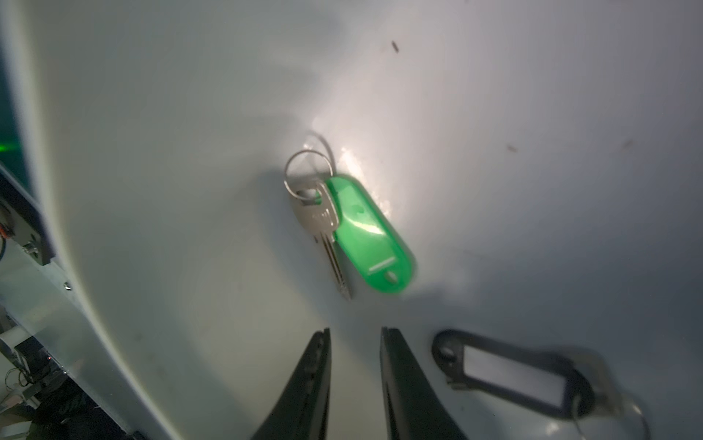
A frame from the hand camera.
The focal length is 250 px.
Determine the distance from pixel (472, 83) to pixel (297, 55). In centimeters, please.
5.0 centimeters
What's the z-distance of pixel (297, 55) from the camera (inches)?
2.9 inches
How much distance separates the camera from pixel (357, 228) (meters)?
0.096 meters
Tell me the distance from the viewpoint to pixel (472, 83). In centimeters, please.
6.5 centimeters
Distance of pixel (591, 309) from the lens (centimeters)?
7.7 centimeters
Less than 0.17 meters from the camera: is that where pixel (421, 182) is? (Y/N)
Y
